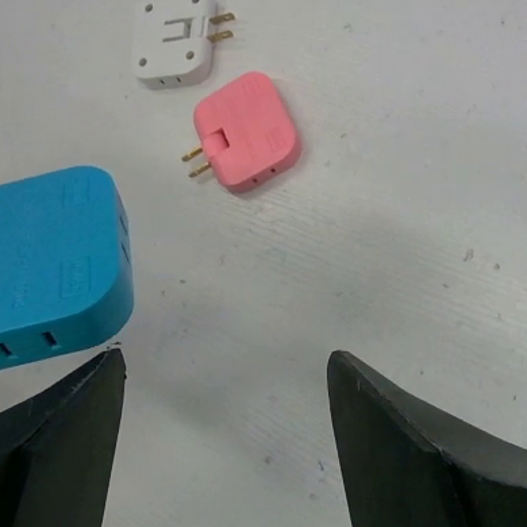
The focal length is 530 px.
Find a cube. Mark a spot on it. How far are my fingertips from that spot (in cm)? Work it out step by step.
Where the fingertips would meet: pixel (224, 364), depth ≈ 14.9 cm
Cube: pixel (246, 133), depth ≈ 32.3 cm
Forward = object depth − fingertip depth = 32.3 − 14.9 = 17.4 cm
Right of the fingertips ≈ 1.2 cm
Down from the fingertips ≈ -12.0 cm
Distance = √(forward² + right² + down²) = √(17.4² + 1.2² + (-12.0)²) = 21.2 cm
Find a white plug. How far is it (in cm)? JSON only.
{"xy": [176, 35], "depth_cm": 35.2}
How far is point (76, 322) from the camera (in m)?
0.138
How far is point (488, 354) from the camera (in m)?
0.275
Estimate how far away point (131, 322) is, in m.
0.356
